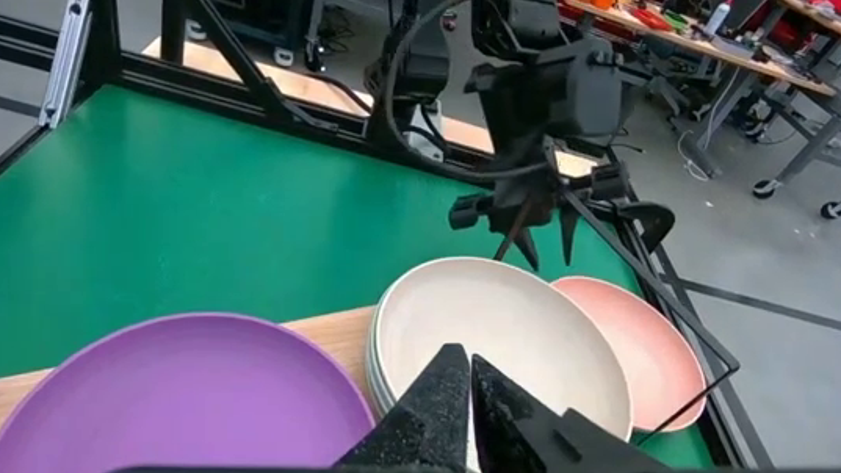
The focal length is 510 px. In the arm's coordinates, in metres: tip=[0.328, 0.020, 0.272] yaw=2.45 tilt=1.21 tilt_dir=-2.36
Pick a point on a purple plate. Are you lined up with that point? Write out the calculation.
Purple plate: pixel (205, 389)
Spot straight below the gripper: below the image
Error right in the image ≈ -0.088 m
Error up in the image ≈ 0.122 m
Image right, in the arm's axes = (cos(yaw), sin(yaw)) = (cos(2.45), sin(2.45)) = (-0.770, 0.638)
Image up, in the arm's axes = (-sin(yaw), cos(yaw)) = (-0.638, -0.770)
Move = error right × image right + error up × image up = -0.088 × (-0.770, 0.638) + 0.122 × (-0.638, -0.770) = (-0.010, -0.150) m
Target = tip + move = (0.328, 0.020) + (-0.010, -0.150) = (0.318, -0.130) m
Distance to move = √((-0.010)² + (-0.150)²) = 0.150 m
Lined up (within 0.02 m)? 0.150 ≥ 0.02, so no
